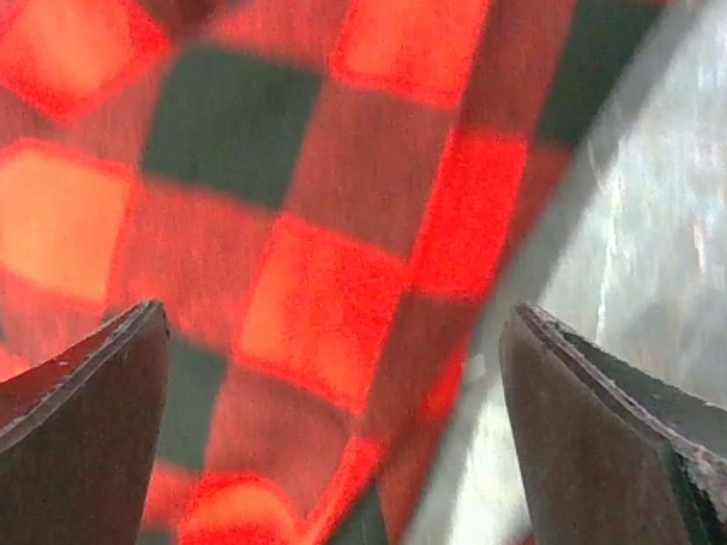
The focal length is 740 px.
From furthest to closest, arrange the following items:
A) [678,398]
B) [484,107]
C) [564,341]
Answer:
[484,107], [564,341], [678,398]

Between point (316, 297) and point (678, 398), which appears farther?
point (316, 297)

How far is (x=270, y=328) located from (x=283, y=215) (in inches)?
1.14

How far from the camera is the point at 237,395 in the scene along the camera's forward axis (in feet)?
0.64

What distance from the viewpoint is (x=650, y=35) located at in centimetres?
18.9

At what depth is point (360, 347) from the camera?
18.6 cm

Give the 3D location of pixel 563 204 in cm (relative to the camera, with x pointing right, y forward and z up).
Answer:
(5.3, 19.8, 1.8)

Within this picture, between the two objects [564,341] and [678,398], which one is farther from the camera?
[564,341]

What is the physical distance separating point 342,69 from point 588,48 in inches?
2.31

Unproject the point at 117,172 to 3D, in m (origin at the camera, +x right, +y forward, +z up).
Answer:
(-0.064, 0.189, 0.026)

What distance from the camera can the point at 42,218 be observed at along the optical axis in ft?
0.64

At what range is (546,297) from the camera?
0.20 meters

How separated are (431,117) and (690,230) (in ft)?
0.23

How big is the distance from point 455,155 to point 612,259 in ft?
0.17

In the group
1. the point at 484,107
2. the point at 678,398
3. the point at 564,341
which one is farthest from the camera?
the point at 484,107

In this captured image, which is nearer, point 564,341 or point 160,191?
point 564,341

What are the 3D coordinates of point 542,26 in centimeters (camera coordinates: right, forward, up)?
(4.2, 17.0, 5.7)

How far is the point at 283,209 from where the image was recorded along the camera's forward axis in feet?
0.60

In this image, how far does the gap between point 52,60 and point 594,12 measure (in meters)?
0.14

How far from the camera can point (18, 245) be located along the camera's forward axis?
0.650ft

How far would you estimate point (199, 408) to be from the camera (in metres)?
0.20

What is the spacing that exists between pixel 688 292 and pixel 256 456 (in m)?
0.12

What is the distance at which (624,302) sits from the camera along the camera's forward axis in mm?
191
